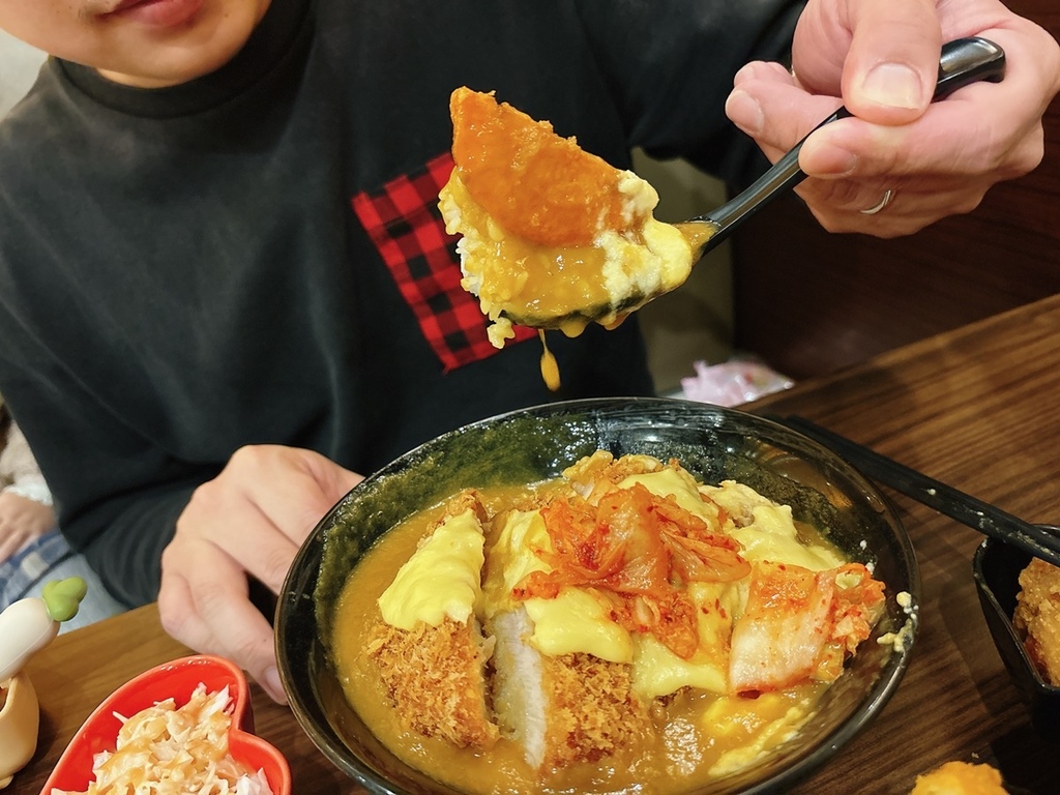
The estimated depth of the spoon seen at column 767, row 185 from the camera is 32.9 cm.
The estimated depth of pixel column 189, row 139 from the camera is 46.3 cm.
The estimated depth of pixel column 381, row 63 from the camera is 48.9 cm.
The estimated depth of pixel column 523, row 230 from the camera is 30.3 cm.
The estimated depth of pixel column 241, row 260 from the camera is 48.2 cm.
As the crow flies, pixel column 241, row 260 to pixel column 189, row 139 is 5.7 cm.
